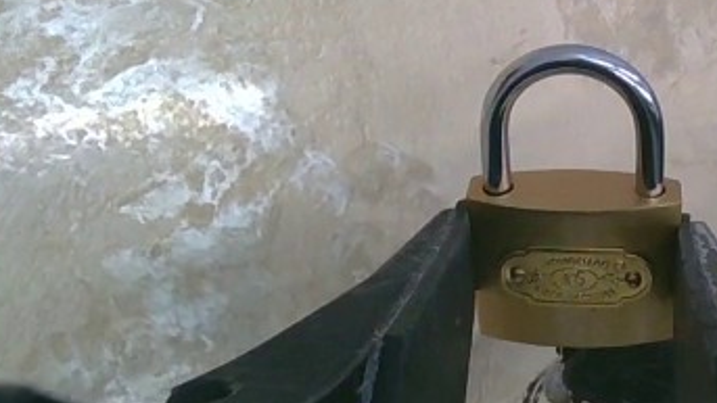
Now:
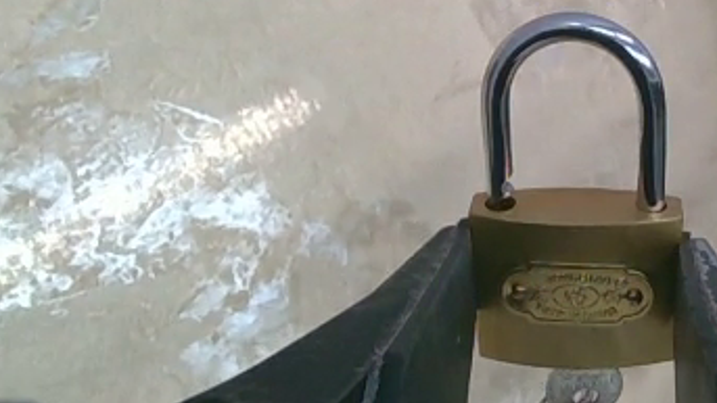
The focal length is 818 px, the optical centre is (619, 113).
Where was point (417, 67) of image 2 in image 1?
[481, 19]
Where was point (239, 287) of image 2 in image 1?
[206, 197]
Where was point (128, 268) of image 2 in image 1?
[75, 125]
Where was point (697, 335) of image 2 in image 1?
on the gripper
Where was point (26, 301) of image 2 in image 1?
out of view
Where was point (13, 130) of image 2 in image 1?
out of view
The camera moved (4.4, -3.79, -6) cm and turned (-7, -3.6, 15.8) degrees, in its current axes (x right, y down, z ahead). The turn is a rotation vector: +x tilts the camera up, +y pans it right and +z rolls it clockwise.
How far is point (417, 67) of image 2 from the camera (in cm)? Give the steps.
In image 1: (481, 19)
Lens distortion: small
Without the rotation = (481, 19) rotated by (7, 3.6, -15.8) degrees = (496, -47)
Parallax in y = -47 - 67 = -114 px
Pixels from centre = -47 - 113 = -160 px
Depth = (focal length * move down - pixels from centre * move ahead) / parallax = (818 * (-3.79) - (-160) * (-6)) / (-114) = (-3100.22 - 960) / (-114) = -4060.22 / (-114) = 35.6 cm
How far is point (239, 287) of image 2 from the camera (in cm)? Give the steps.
In image 1: (206, 197)
Lens distortion: small
Without the rotation = (206, 197) rotated by (7, 3.6, -15.8) degrees = (296, 195)
Parallax in y = 195 - 287 = -92 px
Pixels from centre = 195 - 113 = 82 px
Depth = (focal length * move down - pixels from centre * move ahead) / parallax = (818 * (-3.79) - 82 * (-6)) / (-92) = (-3100.22 - (-492)) / (-92) = -2608.22 / (-92) = 28.4 cm
